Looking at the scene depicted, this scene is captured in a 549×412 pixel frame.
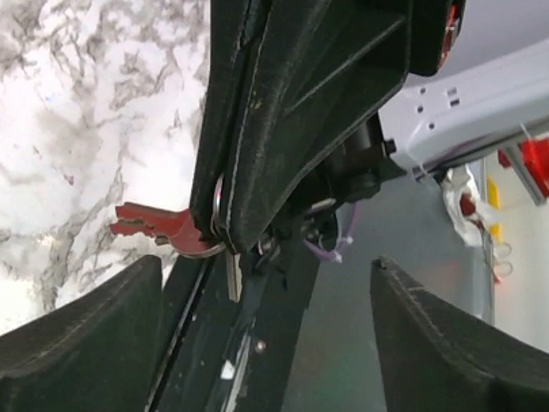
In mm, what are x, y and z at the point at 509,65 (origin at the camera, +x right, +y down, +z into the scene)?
(196, -117, 434)

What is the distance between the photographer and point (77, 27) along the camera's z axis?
0.445m

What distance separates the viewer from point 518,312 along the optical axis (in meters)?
2.392

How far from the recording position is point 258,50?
0.128m

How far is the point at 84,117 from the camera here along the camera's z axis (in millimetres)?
423

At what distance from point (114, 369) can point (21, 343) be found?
0.083ft

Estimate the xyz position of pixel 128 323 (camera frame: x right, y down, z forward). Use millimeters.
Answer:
(-32, 26, 118)

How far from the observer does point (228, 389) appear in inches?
17.64

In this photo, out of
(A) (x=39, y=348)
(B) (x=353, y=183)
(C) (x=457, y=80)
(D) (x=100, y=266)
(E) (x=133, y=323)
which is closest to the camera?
(A) (x=39, y=348)

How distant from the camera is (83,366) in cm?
9.3

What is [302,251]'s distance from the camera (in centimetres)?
58.0

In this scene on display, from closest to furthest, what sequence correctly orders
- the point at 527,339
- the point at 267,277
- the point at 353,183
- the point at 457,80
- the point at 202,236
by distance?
the point at 202,236
the point at 457,80
the point at 353,183
the point at 267,277
the point at 527,339

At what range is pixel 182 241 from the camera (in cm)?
14.8

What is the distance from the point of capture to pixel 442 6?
0.480 ft

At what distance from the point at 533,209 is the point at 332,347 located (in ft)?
8.230

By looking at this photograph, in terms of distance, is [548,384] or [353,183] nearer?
[548,384]

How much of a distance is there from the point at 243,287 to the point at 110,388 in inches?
15.48

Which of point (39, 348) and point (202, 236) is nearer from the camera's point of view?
point (39, 348)

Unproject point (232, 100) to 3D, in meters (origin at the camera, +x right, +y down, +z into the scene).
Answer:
(-0.010, -0.026, 0.131)

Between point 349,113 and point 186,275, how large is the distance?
32.2cm

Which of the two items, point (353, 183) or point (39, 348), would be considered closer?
point (39, 348)

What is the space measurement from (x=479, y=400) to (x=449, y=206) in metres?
0.868

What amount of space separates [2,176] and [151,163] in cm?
12.9
